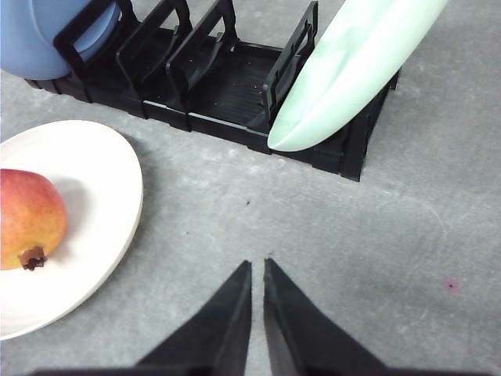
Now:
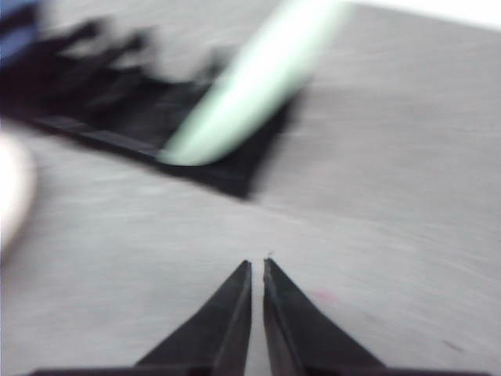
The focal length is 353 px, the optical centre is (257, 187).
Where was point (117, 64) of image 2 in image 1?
[213, 31]
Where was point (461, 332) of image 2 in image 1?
out of view
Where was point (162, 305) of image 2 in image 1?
hidden
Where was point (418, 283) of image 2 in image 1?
out of view
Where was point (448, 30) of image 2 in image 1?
out of view
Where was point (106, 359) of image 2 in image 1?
hidden
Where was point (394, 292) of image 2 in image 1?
out of view
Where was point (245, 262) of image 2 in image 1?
on the gripper
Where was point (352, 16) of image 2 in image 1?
out of view
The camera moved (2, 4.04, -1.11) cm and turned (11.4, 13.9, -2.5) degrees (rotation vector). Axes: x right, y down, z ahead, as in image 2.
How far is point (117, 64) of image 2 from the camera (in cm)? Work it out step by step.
In image 1: (213, 31)
Lens distortion: small
Corrected for the turn = (213, 31) rotated by (-11.4, -13.9, 2.5) degrees = (133, 99)
Shift in y = 99 - 64 = 35 px
Pixels from centre = 99 - 187 = -88 px
Depth = (focal length × move down - pixels from centre × move ahead) / shift = (353 × 4.04 - (-88) × (-1.11)) / 35 = (1426.12 - 97.68) / 35 = 1328.44 / 35 = 38.0 cm
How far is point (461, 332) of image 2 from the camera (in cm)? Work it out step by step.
In image 1: out of view, so can't triangulate
Depth ≈ 24.0 cm
